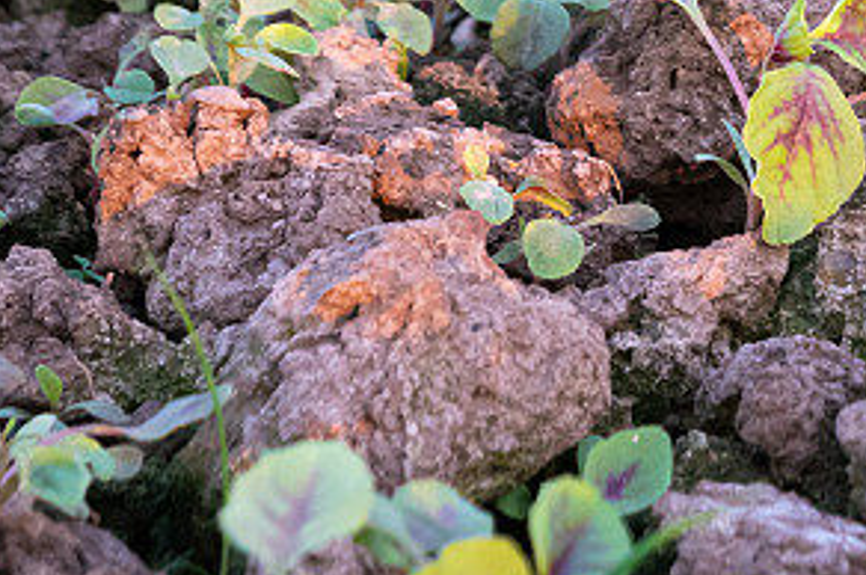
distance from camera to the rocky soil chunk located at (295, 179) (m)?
0.565m, roughly.
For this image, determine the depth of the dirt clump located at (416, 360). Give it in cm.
About 51.3cm from the camera.
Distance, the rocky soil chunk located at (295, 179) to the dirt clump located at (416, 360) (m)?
Roughly 0.064m in a straight line.
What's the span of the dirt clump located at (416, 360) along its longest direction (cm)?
Around 6.0cm long.
